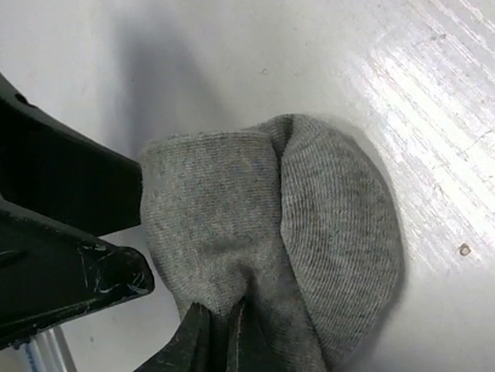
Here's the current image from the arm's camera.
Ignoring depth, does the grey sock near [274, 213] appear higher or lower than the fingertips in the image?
higher
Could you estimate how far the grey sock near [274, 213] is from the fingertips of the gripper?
38 mm
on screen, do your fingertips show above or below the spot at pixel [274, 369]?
above
